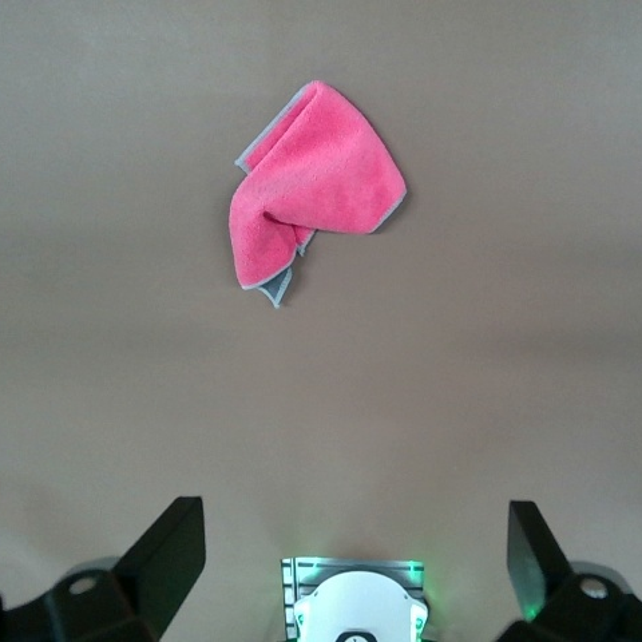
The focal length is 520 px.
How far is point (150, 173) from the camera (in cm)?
52.0
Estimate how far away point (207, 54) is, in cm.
48.0
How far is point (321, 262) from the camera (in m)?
0.55
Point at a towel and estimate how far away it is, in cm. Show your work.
Position in the image: (321, 173)
Opposite edges: (236, 271), (369, 125)
Size in the image = sqrt((369 - 236)^2 + (271 - 125)^2) = 197 px
Real size: about 19.4 cm
Depth = focal length * real size / size in the image = 520 * 19.4 / 197 = 51.2 cm
